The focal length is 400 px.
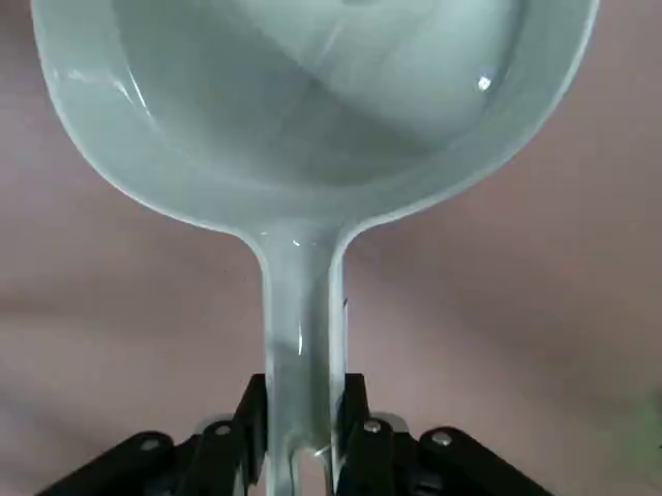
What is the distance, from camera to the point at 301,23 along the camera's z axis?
0.638 ft

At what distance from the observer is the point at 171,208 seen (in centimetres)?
16.5

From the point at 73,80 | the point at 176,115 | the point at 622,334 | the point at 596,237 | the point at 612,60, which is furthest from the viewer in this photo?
the point at 622,334

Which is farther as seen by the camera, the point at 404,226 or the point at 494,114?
the point at 404,226

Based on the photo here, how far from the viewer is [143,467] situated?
0.318 feet

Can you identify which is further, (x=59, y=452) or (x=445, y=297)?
(x=59, y=452)

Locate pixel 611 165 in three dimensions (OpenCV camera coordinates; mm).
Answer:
(272, -82, 386)

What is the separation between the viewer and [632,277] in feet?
1.408

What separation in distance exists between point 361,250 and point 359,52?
293 millimetres

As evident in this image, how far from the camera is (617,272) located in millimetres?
430

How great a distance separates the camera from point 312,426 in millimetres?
143

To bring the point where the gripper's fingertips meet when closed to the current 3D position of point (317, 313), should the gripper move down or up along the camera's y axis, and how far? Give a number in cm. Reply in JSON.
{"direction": "up", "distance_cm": 3.1}

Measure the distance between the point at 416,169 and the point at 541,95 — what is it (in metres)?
0.060

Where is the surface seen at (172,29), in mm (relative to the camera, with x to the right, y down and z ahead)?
(-79, -109, 197)

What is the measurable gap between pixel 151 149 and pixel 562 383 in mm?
535

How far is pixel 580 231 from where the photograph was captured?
1.372 feet

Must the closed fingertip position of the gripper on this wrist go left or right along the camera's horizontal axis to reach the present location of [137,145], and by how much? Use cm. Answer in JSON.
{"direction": "left", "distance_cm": 8.3}

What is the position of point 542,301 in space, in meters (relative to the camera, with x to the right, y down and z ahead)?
(0.242, 0.059, 0.459)

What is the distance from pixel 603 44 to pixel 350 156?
0.301 metres

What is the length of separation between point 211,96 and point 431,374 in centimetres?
45.0

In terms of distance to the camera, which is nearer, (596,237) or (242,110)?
(242,110)

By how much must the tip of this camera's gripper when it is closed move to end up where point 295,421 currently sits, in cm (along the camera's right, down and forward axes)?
(-0.5, 0.7, -1.3)

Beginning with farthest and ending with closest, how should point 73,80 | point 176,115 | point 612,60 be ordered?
point 612,60
point 176,115
point 73,80

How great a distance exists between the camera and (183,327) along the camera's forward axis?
1.861ft

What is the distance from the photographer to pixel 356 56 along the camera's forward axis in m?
0.195

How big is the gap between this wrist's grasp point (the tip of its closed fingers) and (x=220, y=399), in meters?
0.520

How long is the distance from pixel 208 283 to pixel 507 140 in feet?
1.464
